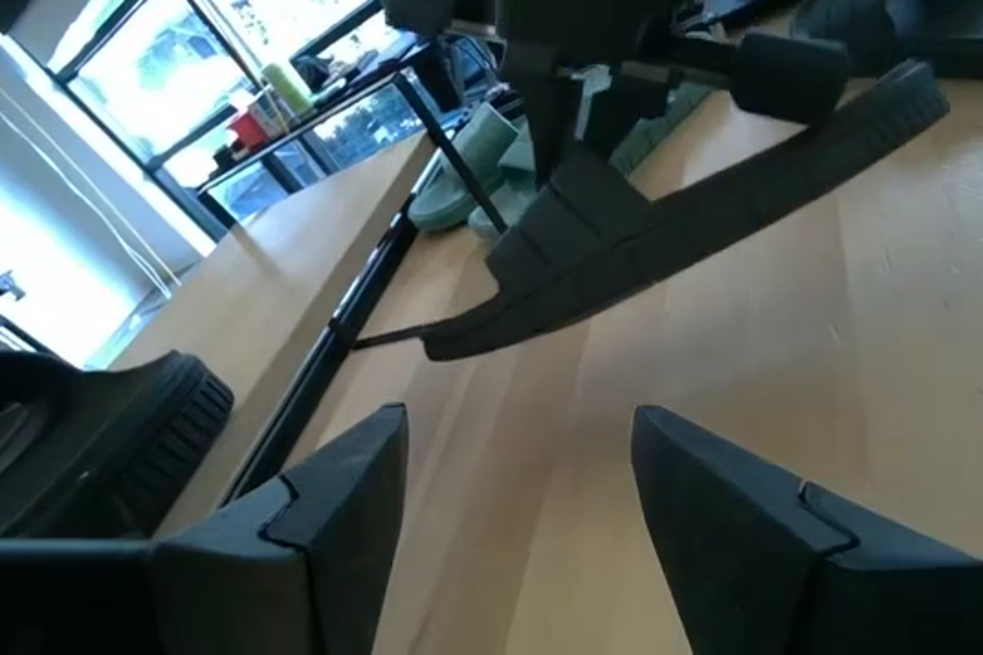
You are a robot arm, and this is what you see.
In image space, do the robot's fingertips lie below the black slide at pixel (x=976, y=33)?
Yes.
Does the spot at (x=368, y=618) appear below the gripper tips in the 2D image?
Yes.
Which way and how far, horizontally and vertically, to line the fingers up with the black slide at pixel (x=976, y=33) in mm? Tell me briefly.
273 millimetres right and 100 millimetres up, roughly.
